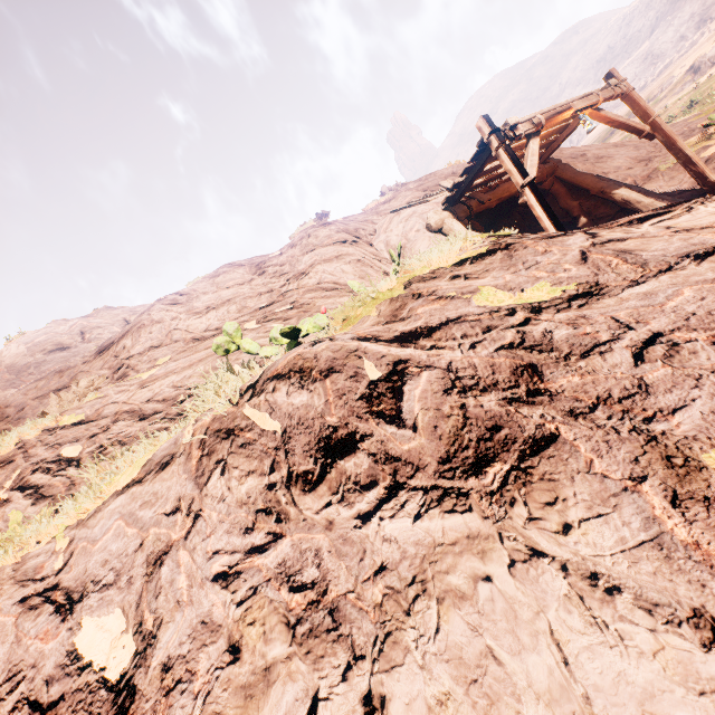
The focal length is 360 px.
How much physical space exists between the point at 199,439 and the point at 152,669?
1.05 metres

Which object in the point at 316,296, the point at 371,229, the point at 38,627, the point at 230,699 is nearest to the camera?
the point at 230,699

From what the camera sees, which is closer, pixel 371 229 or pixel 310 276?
pixel 310 276

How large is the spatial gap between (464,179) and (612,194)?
474 centimetres

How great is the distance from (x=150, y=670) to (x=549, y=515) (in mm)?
1548

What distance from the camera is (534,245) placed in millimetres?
2379

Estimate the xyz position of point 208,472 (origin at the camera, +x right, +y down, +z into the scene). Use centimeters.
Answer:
(-80, 62, 193)

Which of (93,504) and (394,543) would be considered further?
(93,504)

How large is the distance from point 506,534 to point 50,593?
225 centimetres

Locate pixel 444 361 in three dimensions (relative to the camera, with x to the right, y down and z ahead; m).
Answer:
(0.43, 0.02, 1.76)

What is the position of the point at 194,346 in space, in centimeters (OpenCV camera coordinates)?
(-353, -23, 776)

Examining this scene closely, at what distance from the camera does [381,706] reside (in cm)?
100

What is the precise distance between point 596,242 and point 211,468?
8.47 ft

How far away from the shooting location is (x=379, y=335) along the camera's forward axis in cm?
207

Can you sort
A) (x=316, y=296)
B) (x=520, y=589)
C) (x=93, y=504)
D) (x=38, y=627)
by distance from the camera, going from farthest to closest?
(x=316, y=296)
(x=93, y=504)
(x=38, y=627)
(x=520, y=589)

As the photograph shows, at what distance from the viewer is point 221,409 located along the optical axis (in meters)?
2.15

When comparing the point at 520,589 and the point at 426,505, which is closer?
the point at 520,589

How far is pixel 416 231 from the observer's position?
8969 mm

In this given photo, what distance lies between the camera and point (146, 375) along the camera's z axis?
6.88m

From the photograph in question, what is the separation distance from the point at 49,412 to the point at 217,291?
501 cm

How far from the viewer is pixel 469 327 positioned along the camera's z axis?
1.86m

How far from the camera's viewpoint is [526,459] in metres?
1.29

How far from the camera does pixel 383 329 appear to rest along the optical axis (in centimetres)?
213
